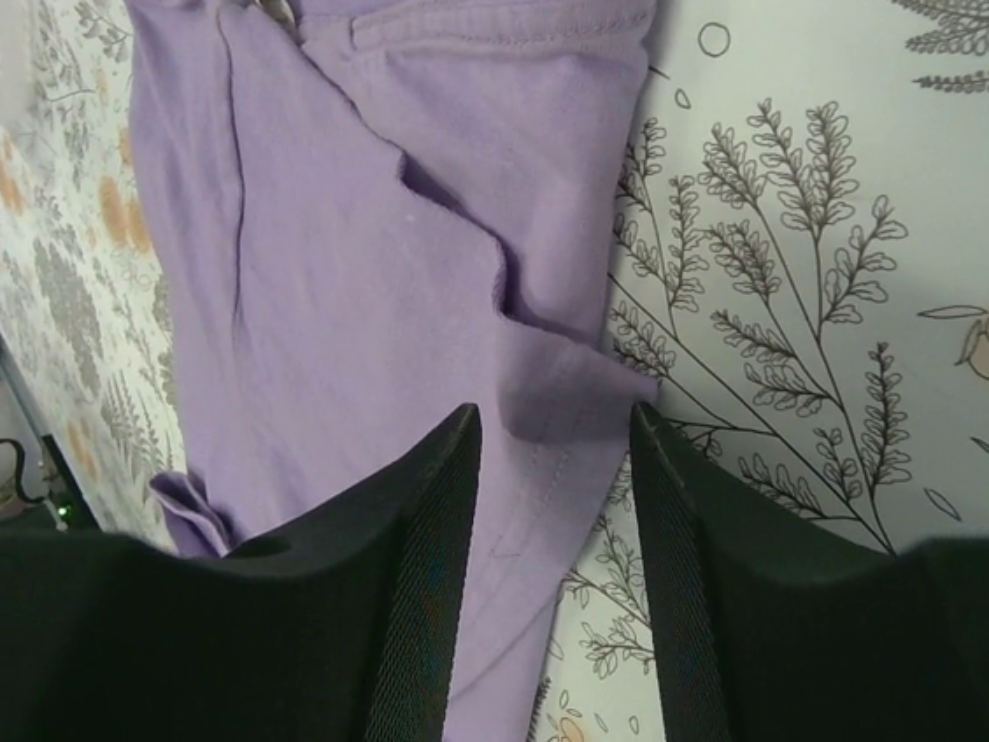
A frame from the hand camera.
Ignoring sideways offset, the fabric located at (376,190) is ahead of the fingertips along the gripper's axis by 0.06 meters.
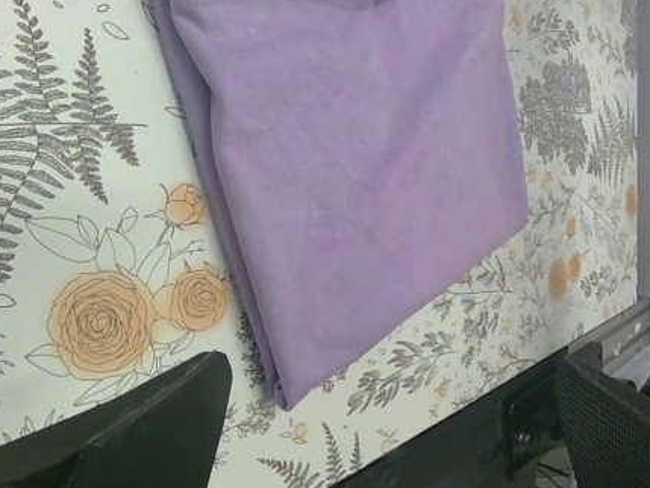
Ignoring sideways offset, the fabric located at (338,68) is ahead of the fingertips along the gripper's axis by 0.19 meters.
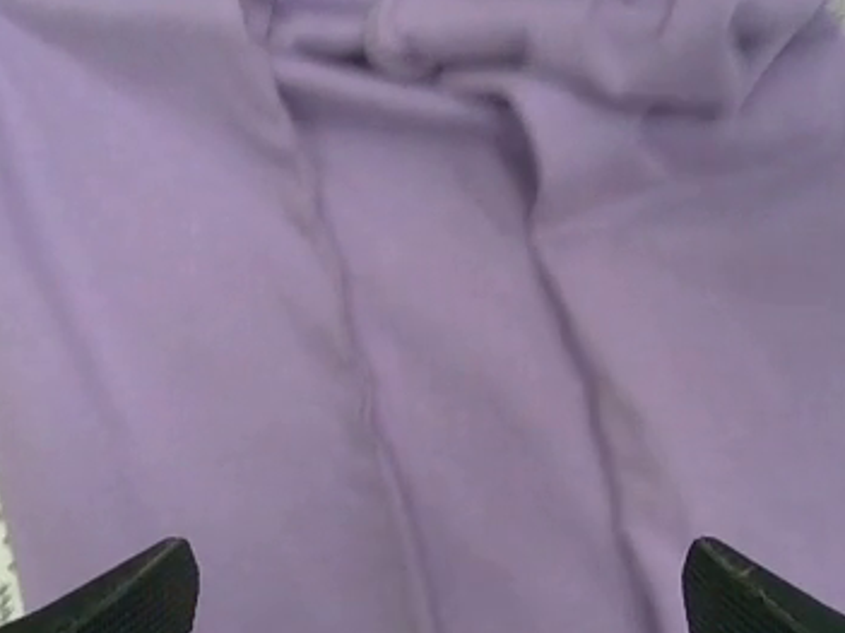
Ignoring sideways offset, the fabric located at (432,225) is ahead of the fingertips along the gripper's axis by 0.12 meters.
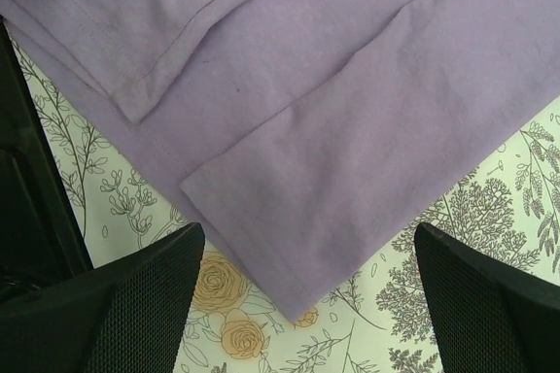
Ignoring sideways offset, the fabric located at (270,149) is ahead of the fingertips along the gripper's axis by 0.07 meters.
